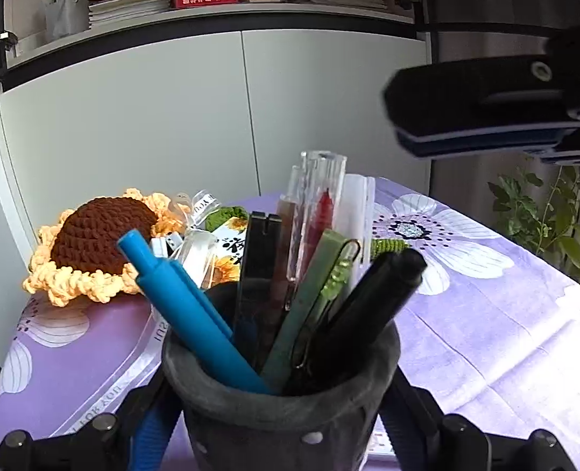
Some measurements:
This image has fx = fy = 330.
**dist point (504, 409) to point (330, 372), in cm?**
Around 16.6 cm, point to point.

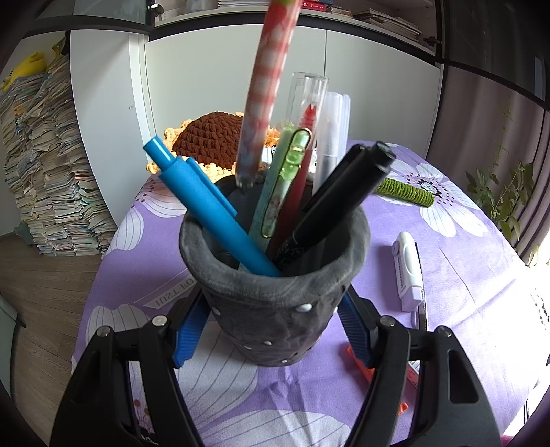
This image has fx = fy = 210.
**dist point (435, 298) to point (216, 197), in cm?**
Around 19.9 cm, point to point.

